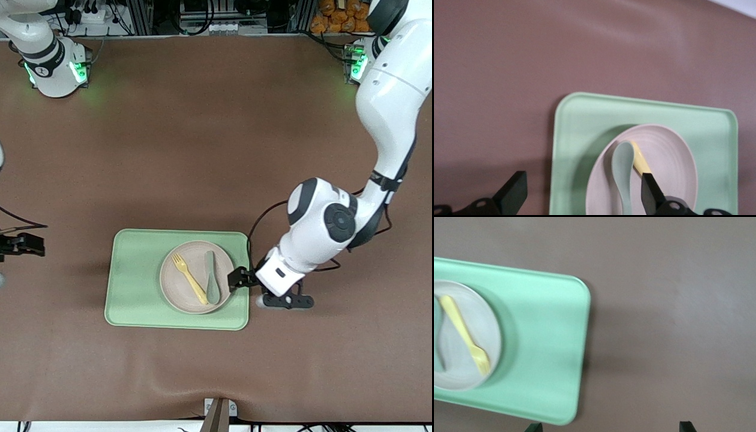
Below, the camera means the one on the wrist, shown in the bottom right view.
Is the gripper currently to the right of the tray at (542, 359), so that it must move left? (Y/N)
Y
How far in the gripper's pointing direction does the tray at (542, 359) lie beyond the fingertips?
256 mm from the fingertips.
